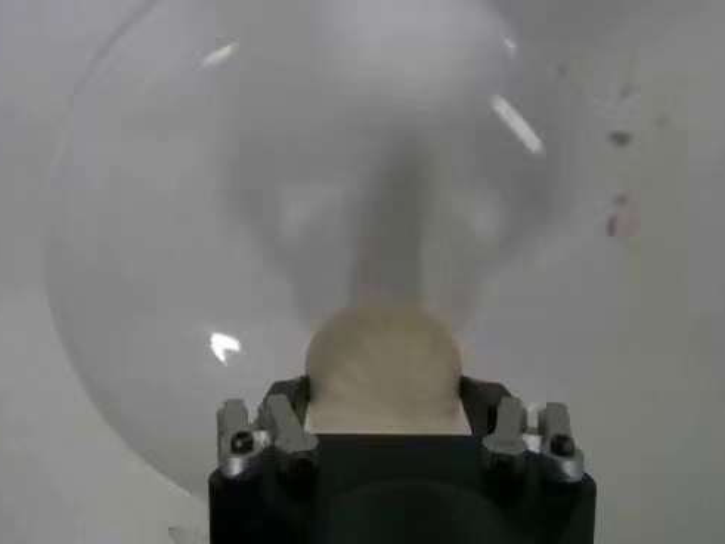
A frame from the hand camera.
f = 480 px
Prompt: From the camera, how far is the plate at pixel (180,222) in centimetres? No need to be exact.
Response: around 28cm

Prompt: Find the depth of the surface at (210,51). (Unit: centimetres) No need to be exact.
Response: around 26cm

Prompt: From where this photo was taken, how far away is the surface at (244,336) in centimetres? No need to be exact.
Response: around 29cm

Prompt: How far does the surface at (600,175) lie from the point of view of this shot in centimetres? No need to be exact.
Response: around 31cm

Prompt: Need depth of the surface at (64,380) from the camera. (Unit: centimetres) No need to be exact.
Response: around 28cm

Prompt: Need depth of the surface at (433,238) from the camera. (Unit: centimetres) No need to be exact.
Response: around 30cm

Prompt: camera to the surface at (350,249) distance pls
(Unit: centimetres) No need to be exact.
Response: around 29cm

